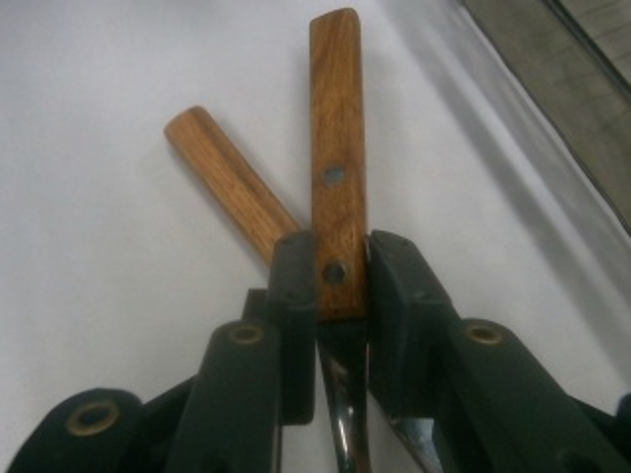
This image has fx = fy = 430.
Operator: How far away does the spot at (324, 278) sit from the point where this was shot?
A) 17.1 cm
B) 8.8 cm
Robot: B
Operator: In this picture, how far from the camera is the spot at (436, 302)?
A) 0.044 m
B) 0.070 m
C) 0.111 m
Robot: B
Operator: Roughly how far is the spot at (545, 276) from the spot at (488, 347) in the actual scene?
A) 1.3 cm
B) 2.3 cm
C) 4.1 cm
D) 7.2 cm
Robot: D
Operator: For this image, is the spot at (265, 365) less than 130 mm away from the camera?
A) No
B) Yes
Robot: B
